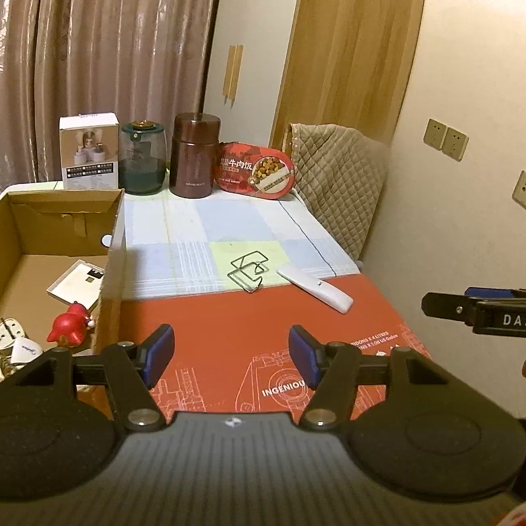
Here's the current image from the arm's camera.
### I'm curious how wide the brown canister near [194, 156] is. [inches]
around 4.3 inches

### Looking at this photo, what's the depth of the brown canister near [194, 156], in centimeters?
around 66.4 centimeters

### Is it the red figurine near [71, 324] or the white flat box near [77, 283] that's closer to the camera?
the red figurine

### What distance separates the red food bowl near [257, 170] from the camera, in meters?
around 0.742 meters

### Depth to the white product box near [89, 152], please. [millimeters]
around 572 millimeters

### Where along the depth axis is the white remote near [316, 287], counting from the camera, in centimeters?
around 50.1 centimeters

